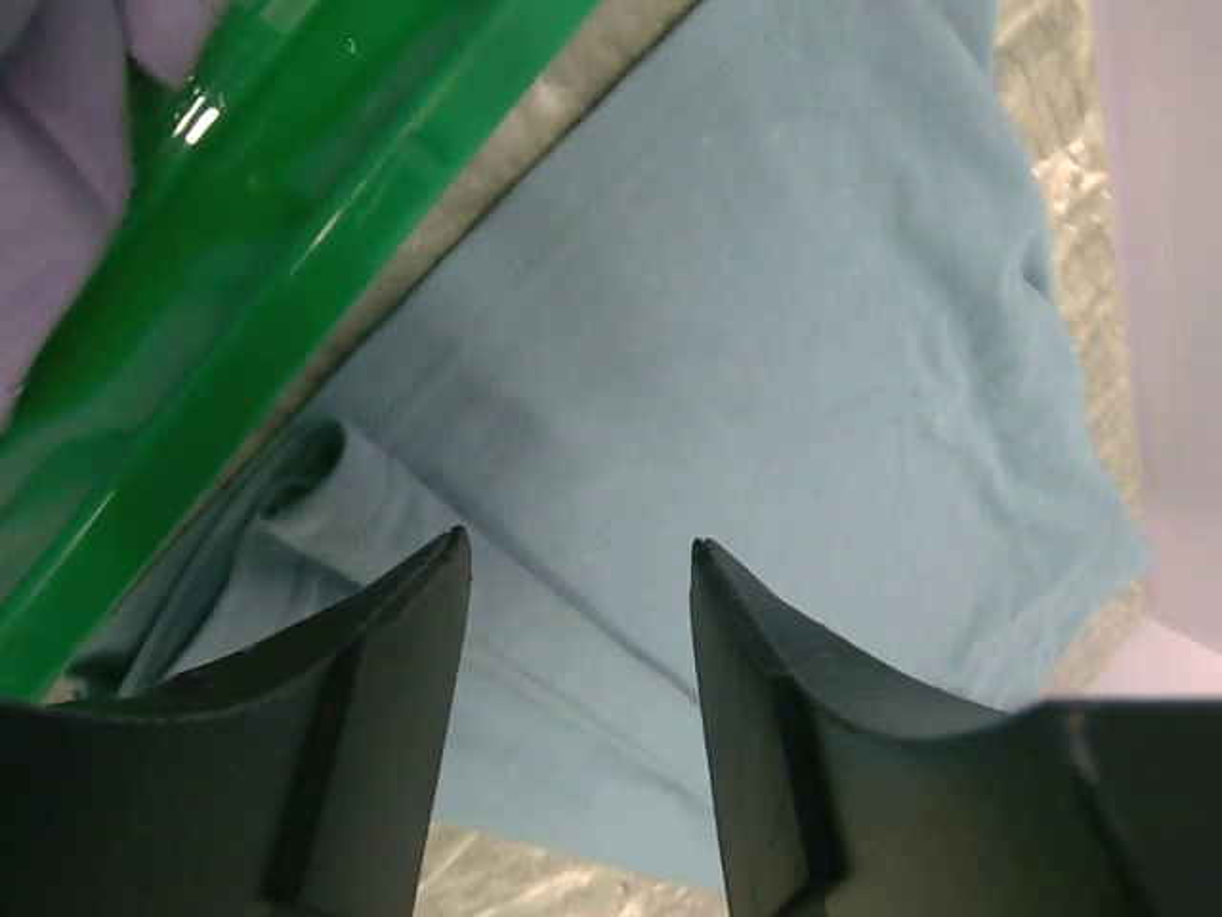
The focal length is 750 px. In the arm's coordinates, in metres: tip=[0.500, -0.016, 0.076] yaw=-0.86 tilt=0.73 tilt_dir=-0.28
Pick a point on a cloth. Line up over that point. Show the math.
Cloth: pixel (753, 323)
Spot straight below the gripper: (446, 440)
Gap right in the image ≈ 0.107 m
Gap up in the image ≈ 0.011 m
Image right, in the arm's axes = (cos(yaw), sin(yaw)) = (cos(-0.86), sin(-0.86)) = (0.652, -0.758)
Image up, in the arm's axes = (-sin(yaw), cos(yaw)) = (0.758, 0.652)
Move = gap right · image right + gap up · image up = 0.107 · (0.652, -0.758) + 0.011 · (0.758, 0.652) = (0.078, -0.074) m
New position = tip + move = (0.500, -0.016) + (0.078, -0.074) = (0.578, -0.090) m
Length of the move = √(0.078² + (-0.074)²) = 0.108 m
Already lined up (within 0.02 m)? 0.108 ≥ 0.02, so no
